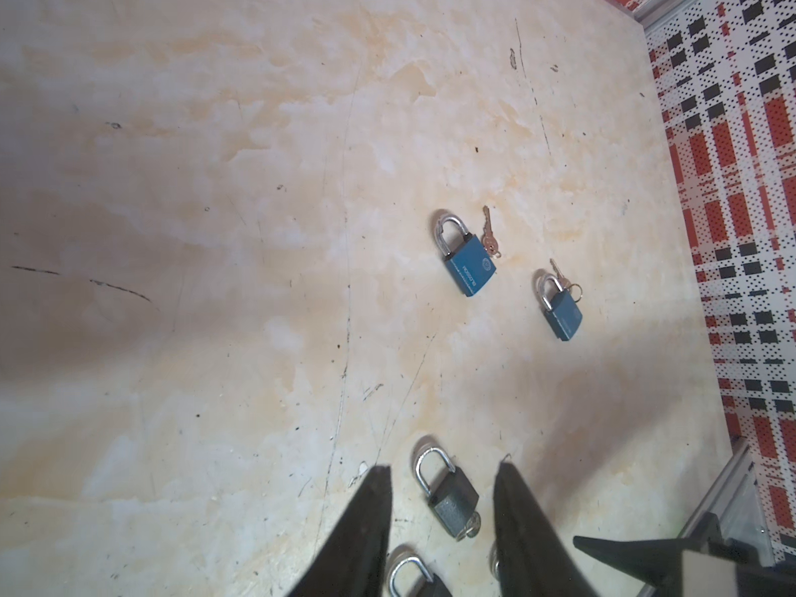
### Is the robot hand farther right than the blue padlock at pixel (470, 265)? Answer yes or no.
No.

### Looking at this image, would you say the key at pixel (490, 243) sits to the right of the gripper? Answer yes or no.
Yes.

### Is advancing the gripper 11 cm enough to take its fingertips past the blue padlock? Answer yes or no.
No.

### Would a 10 cm advance of the gripper push its fingertips past the spot where they're even with the silver shackle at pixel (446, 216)? Answer yes or no.
No.

### What is the camera-frame offset (left/right, up/down, forward/back) of the silver shackle at pixel (446, 216) relative to the key at pixel (490, 243)? Give it in centimetres.
4.0 to the left / 1.6 up / 3.2 back

